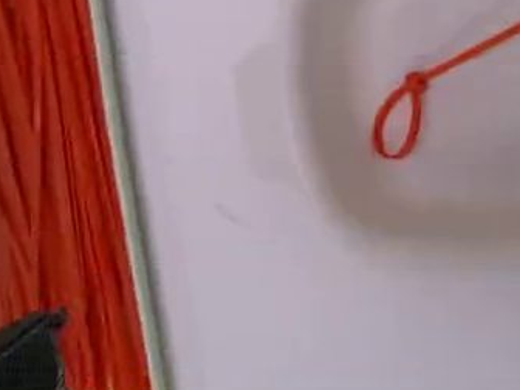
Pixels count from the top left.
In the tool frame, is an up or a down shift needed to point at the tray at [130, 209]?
Down.
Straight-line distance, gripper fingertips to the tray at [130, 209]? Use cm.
26.6 cm.
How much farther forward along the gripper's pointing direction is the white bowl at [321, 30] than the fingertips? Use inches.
8.4 in.
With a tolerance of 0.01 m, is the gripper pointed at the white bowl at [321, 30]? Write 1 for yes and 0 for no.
0
